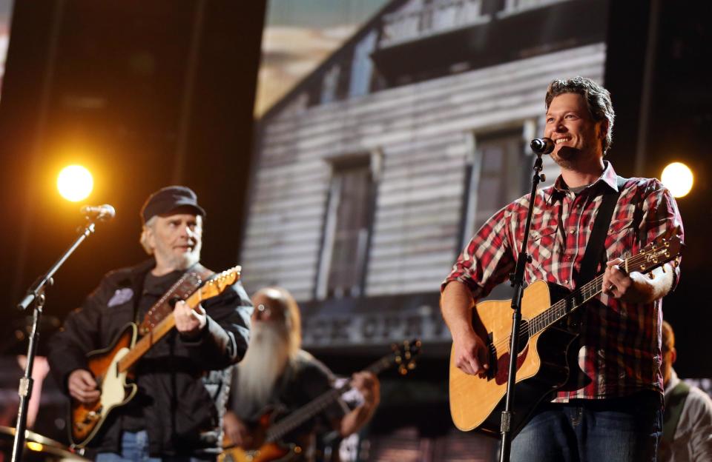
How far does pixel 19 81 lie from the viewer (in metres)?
16.6

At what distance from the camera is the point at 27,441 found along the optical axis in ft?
36.6

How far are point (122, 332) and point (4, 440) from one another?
93.1 inches

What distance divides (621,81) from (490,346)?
524 centimetres

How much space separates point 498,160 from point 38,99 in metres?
4.83

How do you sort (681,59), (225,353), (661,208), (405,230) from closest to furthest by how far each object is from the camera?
(661,208) → (225,353) → (681,59) → (405,230)

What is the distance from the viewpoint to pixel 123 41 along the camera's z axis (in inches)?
660

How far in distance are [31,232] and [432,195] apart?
12.3 ft

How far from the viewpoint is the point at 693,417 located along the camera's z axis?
941 centimetres

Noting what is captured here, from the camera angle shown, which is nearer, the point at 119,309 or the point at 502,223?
the point at 502,223

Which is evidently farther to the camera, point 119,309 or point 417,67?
point 417,67

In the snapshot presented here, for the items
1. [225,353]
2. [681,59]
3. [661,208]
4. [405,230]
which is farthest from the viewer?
[405,230]

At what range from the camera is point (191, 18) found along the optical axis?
666 inches

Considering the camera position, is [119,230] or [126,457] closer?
[126,457]

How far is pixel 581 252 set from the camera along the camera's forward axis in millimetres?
6137

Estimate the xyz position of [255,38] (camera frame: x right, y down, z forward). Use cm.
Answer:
(-87, -167, 1659)

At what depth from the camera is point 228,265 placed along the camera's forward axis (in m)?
15.6

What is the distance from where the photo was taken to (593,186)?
6258 millimetres

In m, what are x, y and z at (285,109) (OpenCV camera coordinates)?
(-0.60, -1.03, 16.14)

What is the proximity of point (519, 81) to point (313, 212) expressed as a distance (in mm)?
2764

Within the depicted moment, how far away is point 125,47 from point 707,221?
26.1 ft

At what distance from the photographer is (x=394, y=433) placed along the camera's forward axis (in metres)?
15.5

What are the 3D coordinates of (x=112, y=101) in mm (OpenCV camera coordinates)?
(-2122, -1127, 16625)
